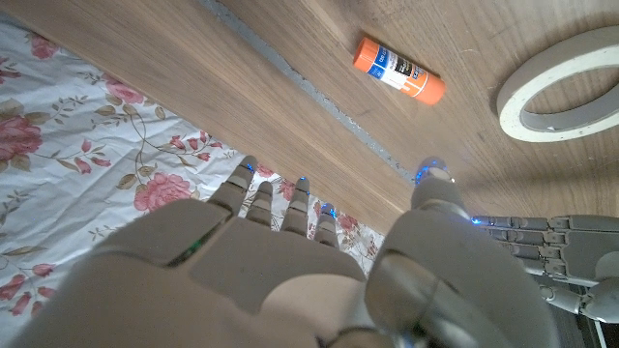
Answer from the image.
Input: Between the point at <207, 26> and the point at <162, 199>, what's closest to the camera?
Output: point at <207, 26>
Input: Tell me how far into the scene the point at <547, 16> sits, measured from the camera. I need it in centimetres. Just the number.
Output: 18.3
Input: Find the depth of the point at <560, 246>. I need it in centimetres. Just the number.
Output: 29.6
Input: Looking at this photo, what's the depth of the point at <550, 254>? I need it in centimetres. Just the number.
Output: 29.9
